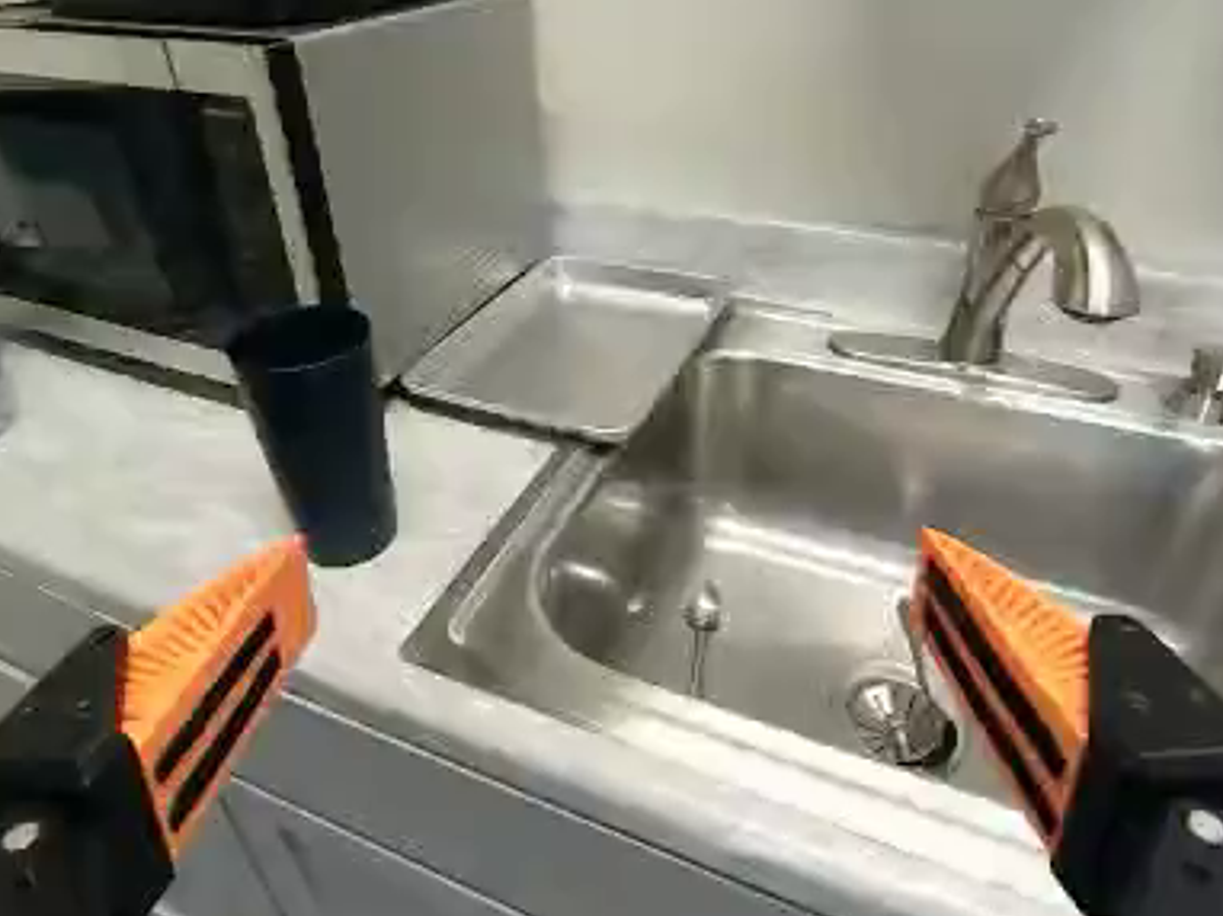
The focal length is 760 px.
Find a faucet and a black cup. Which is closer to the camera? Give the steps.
Faucet: at (1016, 257), depth ≈ 62.2 cm
Black cup: at (315, 433), depth ≈ 47.5 cm
Comparison: 47.5 < 62.2
Closer to the camera: black cup
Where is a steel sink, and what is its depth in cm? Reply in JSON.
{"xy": [837, 539], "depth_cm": 80.5}
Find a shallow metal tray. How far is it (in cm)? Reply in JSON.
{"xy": [568, 353], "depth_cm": 78.0}
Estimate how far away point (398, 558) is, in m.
0.548
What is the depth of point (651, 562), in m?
0.747
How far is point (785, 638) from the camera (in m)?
0.738
